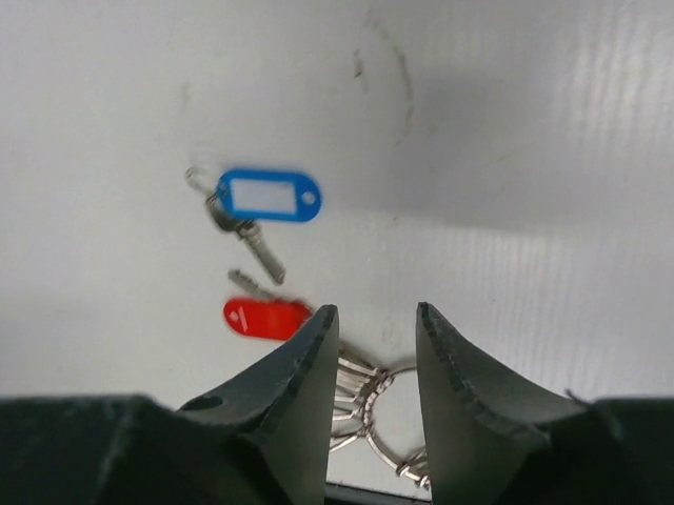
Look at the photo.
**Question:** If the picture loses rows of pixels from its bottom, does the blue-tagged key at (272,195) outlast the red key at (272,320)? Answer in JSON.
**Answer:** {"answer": "yes"}

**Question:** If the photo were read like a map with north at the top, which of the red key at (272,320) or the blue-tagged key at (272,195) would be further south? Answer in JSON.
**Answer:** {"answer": "the red key"}

